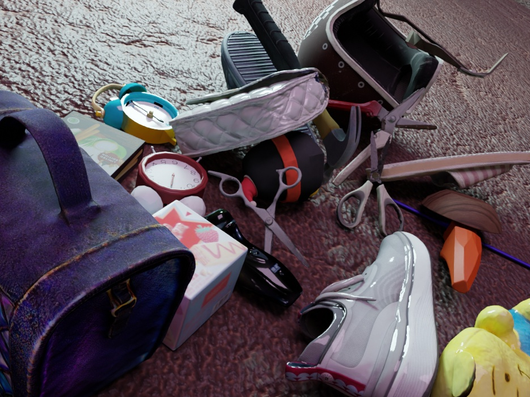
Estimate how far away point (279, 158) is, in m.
0.63
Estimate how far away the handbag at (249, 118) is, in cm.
68.6
